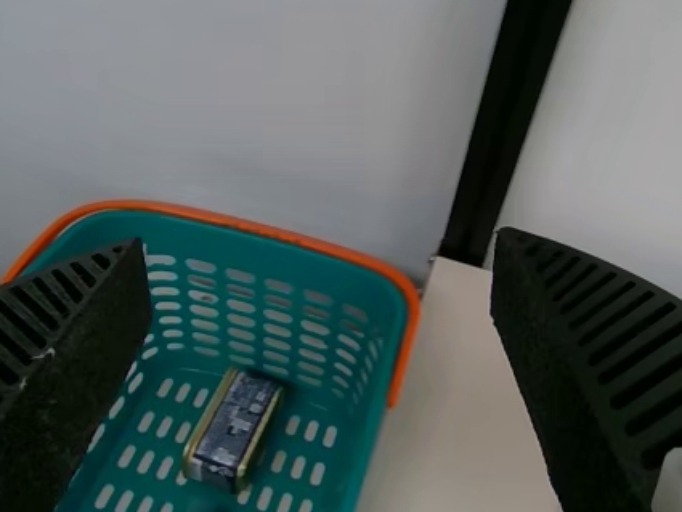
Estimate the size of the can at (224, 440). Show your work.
Actual size ≈ 9.8 cm
Endpoints: (206, 482), (256, 371)
Size in the image = √((256 - 206)² + (482 - 371)²) = 122 px
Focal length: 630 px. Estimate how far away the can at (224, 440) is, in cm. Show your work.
Depth = focal length × actual size / size in the image = 630 × 9.8 / 122 = 50.6 cm
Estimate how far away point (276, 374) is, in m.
0.565
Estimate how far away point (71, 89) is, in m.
0.594
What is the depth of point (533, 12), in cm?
37.9
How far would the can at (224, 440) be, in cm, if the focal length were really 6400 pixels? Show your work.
Depth = focal length × actual size / size in the image = 6400 × 9.8 / 122 = 514.1 cm
